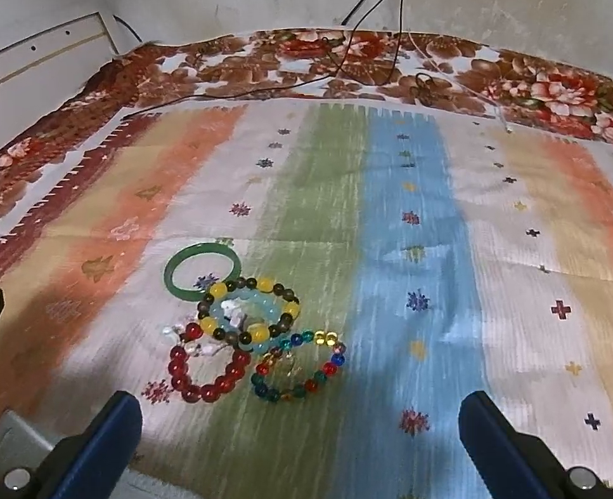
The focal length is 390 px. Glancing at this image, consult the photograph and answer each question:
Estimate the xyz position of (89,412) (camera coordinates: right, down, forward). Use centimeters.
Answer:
(-16.0, 11.6, 23.5)

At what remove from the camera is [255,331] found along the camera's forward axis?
275mm

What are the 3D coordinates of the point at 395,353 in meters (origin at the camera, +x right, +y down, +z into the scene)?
(0.066, 0.076, 0.275)

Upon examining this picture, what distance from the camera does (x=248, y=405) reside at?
24.8 cm

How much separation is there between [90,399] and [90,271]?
0.159 meters

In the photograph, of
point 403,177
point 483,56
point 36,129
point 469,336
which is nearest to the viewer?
point 469,336

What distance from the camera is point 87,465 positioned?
0.067m

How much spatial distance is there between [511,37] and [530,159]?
22.86 inches

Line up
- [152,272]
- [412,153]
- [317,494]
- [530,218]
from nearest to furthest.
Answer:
[317,494] < [152,272] < [530,218] < [412,153]

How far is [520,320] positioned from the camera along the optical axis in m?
0.291

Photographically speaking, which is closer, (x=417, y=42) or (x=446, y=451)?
(x=446, y=451)

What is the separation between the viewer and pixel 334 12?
3.120ft

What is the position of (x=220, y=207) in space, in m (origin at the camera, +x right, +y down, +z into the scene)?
(-0.098, -0.048, 0.436)

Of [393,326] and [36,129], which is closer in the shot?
[393,326]

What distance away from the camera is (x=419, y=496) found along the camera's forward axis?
0.189m

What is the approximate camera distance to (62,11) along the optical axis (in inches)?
33.66

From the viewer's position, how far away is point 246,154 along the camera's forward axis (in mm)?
541

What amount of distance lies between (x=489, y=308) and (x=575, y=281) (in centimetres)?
11.9

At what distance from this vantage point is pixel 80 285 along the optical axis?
0.344 metres

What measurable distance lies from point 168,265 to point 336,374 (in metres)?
0.198

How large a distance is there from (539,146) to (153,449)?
0.694 metres

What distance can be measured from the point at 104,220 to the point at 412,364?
1.265 feet
